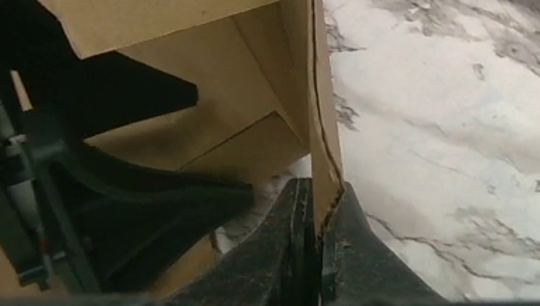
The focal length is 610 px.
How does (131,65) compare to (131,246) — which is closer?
(131,246)

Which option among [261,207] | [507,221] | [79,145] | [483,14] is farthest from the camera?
[483,14]

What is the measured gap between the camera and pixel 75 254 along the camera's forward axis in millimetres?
223

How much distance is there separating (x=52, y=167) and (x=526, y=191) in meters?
0.22

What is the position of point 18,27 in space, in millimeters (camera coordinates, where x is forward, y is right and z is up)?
(260, -102, 52)

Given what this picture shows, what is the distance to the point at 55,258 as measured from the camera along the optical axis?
0.744 feet

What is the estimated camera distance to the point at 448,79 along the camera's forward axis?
342mm

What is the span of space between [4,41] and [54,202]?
3.61 inches

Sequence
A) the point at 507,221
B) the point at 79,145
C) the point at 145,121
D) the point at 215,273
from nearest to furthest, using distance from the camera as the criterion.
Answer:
the point at 215,273 → the point at 79,145 → the point at 507,221 → the point at 145,121

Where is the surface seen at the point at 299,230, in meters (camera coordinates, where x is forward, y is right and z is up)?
(0.107, 0.005, -0.013)

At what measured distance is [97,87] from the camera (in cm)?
29.7

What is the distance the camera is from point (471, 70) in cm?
34.3

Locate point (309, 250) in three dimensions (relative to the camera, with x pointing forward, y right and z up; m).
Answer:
(0.101, 0.007, -0.016)

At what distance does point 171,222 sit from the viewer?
25.9 centimetres

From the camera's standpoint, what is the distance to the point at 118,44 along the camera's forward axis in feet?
0.50

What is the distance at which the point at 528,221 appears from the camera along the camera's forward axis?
0.957 feet

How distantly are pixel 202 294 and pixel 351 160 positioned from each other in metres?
0.25

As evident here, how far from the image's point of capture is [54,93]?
0.947ft

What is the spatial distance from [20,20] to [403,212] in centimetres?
19.4

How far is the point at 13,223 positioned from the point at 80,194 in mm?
32

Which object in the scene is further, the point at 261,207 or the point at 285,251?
the point at 261,207

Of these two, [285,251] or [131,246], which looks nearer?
[285,251]

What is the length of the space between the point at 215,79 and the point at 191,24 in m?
0.19
